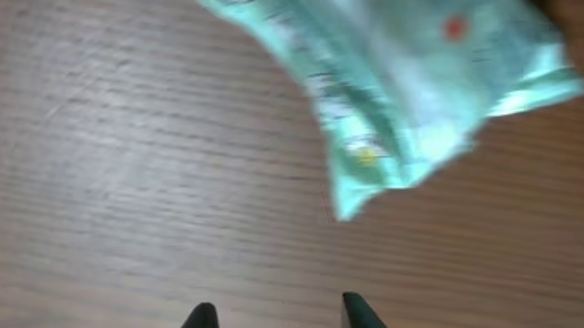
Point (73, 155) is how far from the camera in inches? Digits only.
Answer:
6.4
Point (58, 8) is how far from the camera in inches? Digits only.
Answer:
5.4
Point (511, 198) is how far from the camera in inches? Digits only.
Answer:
7.4
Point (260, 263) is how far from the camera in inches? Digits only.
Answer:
7.7
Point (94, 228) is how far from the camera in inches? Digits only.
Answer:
7.1
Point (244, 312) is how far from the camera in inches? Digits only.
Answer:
8.2
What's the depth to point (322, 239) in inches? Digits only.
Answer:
7.5
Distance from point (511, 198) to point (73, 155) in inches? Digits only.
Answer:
5.9
